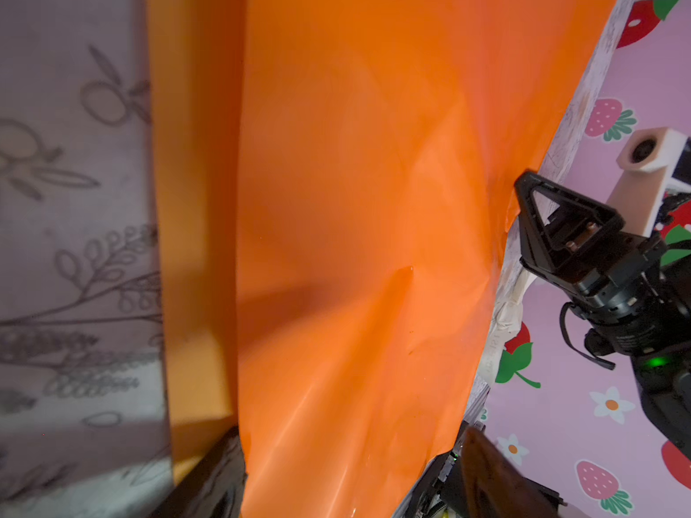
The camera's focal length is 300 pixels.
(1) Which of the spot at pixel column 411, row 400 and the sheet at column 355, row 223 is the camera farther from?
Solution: The spot at pixel column 411, row 400, by depth.
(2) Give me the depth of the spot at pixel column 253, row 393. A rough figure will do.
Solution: That's 9 cm.
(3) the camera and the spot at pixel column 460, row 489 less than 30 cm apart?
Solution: no
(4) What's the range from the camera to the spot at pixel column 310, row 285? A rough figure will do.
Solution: The depth is 9 cm.
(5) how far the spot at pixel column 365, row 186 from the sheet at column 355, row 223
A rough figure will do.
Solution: My estimate is 1 cm.
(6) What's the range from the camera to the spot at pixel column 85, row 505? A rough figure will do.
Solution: Roughly 7 cm.
